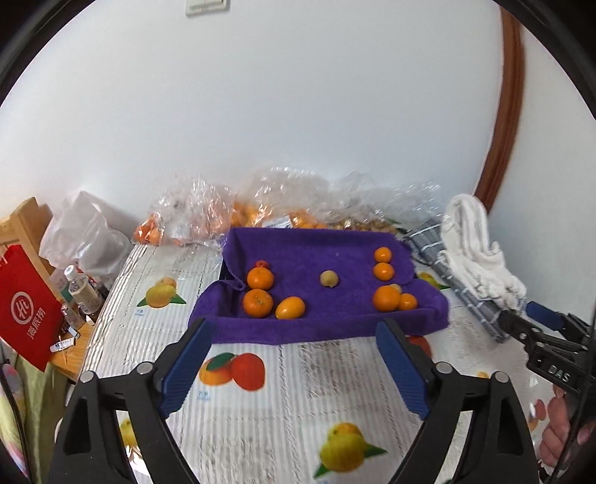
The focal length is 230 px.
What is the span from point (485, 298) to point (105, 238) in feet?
2.723

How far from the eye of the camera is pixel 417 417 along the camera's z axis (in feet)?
0.674

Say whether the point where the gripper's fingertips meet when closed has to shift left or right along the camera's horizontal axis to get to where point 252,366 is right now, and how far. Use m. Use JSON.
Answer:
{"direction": "left", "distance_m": 0.052}

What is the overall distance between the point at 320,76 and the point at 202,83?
0.236 meters

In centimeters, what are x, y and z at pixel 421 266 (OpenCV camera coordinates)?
(27.2, 1.7, 43.9)

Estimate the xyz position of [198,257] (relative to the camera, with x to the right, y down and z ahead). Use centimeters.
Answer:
(-17.8, 0.0, 40.1)

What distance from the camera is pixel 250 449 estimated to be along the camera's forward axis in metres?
0.178

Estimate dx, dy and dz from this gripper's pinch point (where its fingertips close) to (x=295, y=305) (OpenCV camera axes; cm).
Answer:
(0.1, 2.8, 17.3)

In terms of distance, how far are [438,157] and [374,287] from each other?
41.3cm

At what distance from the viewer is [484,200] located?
528mm

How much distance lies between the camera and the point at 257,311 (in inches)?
11.65

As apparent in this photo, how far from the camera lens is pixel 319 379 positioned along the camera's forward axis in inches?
9.94

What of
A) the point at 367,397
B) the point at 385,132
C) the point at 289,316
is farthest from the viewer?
the point at 385,132

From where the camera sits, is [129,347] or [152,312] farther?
[152,312]

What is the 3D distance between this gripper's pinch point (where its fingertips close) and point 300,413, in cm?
16.6

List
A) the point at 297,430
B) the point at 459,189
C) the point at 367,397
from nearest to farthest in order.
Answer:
the point at 297,430 < the point at 367,397 < the point at 459,189

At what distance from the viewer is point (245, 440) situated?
18.6 centimetres

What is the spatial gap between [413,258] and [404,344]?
1.402 feet

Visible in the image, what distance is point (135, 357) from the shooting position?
9.35 inches

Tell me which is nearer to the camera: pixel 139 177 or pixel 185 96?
pixel 185 96

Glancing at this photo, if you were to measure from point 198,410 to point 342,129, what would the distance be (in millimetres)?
549

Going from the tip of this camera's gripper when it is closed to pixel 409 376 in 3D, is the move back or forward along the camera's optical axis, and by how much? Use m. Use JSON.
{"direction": "back", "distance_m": 0.058}

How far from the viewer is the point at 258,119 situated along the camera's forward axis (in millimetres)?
403

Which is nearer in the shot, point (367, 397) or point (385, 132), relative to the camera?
point (367, 397)

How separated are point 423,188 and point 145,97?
0.655 metres

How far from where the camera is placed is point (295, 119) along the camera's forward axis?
1.348 feet

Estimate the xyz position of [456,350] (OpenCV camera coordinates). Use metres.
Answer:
(0.260, 0.149, 0.279)
